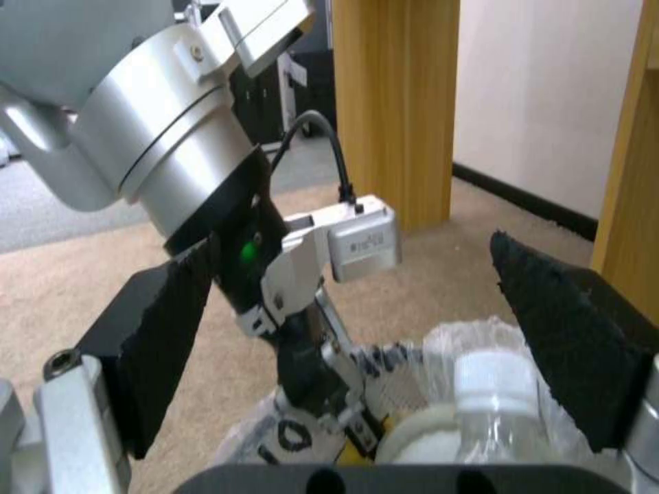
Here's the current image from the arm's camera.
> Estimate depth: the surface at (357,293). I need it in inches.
Its depth is about 33.3 inches.
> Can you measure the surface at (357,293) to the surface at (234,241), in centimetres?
70.4 centimetres
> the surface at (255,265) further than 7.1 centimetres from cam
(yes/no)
Yes.
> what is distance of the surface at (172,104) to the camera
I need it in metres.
Looks like 0.142 metres.
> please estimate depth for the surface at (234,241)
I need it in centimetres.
The depth is 15.7 centimetres.
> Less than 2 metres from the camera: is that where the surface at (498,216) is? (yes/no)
Yes.
